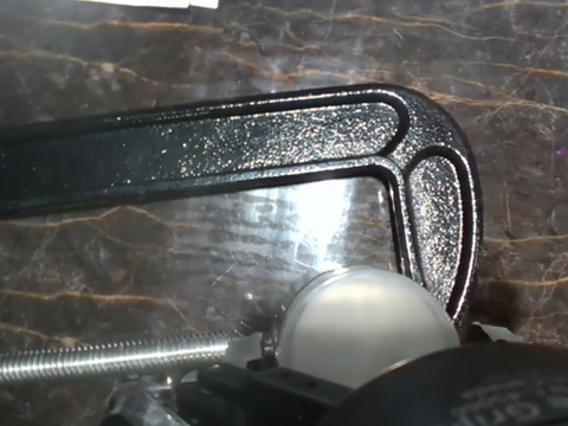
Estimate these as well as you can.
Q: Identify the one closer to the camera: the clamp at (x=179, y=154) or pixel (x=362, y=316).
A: pixel (x=362, y=316)
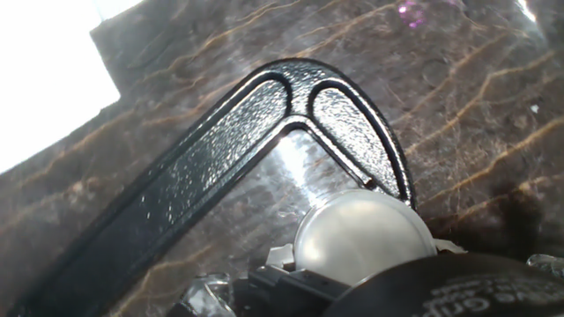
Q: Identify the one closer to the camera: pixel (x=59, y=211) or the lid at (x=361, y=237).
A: lid at (x=361, y=237)
